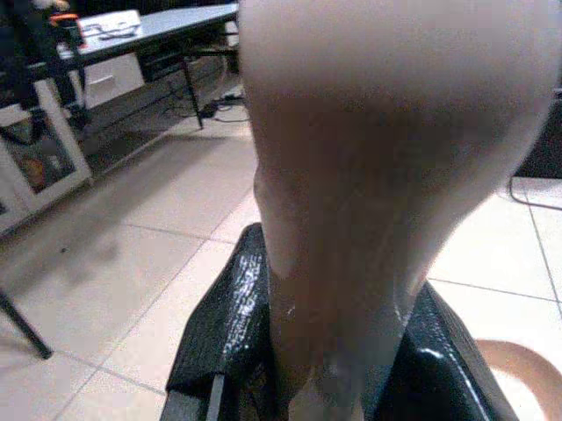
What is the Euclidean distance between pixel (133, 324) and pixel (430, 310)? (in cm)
101.8 centimetres.

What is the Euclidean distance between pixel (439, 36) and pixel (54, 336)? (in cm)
113.8 centimetres.

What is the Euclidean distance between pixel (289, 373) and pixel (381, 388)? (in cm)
1.6 centimetres.

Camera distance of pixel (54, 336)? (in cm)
92.8 centimetres.

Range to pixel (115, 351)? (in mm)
883 millimetres.

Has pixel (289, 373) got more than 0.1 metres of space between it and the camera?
Nope.

